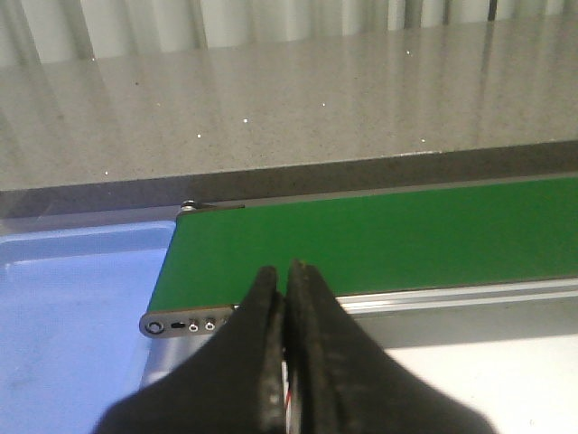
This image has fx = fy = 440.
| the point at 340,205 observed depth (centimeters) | 48.4 |
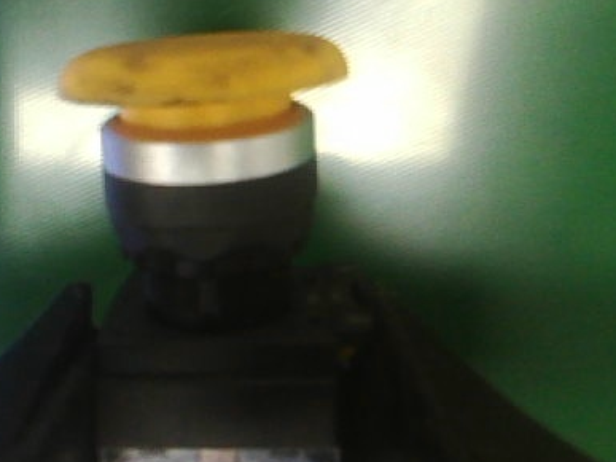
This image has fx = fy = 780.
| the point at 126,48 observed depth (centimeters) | 9.8 |
